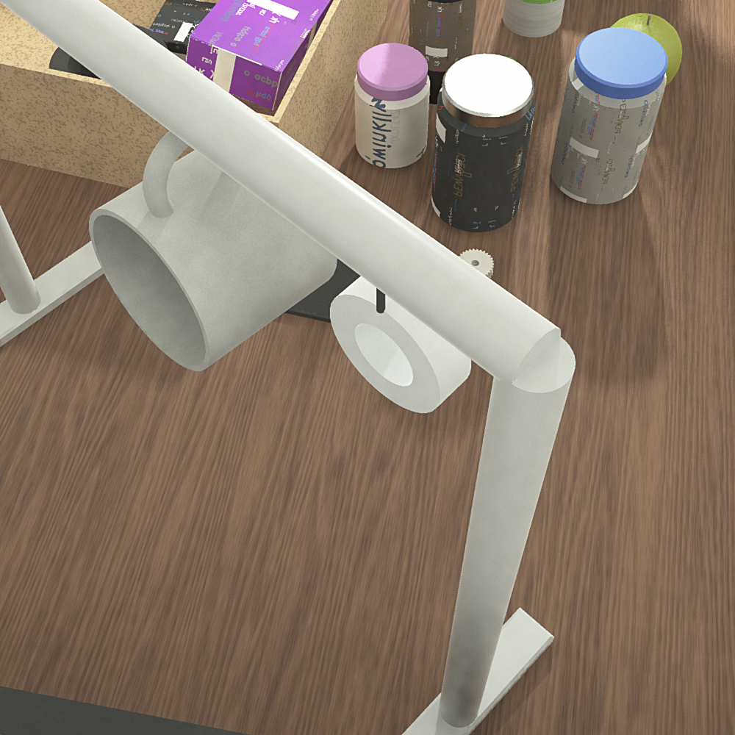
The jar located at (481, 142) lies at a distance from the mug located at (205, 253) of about 43 centimeters.
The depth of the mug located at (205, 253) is 44 centimeters.
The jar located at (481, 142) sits 82 centimeters from the camera.
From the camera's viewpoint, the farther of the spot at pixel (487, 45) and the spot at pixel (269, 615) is the spot at pixel (487, 45).
